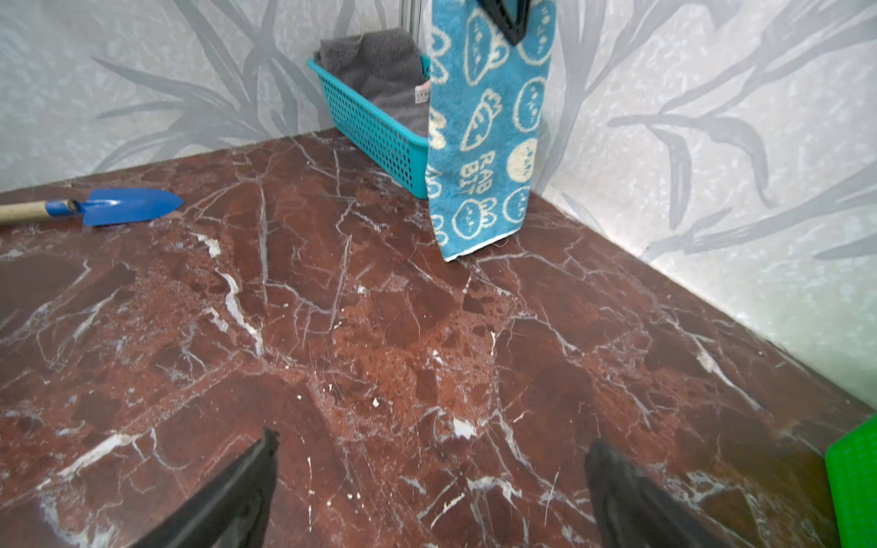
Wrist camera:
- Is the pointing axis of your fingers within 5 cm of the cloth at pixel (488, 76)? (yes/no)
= No.
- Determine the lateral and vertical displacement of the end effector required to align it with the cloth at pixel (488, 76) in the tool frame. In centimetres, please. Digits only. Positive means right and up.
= (6.0, 11.2)
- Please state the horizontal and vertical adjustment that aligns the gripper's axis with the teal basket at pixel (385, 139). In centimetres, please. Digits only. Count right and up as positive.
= (-5.7, 5.0)
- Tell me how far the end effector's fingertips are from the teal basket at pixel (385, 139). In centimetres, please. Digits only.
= 44.2
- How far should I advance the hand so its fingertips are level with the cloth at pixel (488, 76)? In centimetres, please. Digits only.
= 26.2
